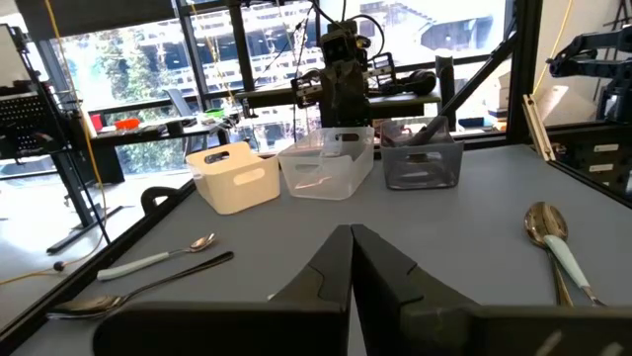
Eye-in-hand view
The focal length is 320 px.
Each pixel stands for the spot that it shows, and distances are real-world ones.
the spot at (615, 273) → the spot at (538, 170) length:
28.7 cm.
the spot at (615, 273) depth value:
31.9 cm.
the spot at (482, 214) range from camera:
45.8 cm.
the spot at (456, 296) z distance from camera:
6.1 cm.
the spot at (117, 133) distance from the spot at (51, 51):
165.6 cm.
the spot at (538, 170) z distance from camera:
56.6 cm.
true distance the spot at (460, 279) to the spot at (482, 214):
15.5 cm.
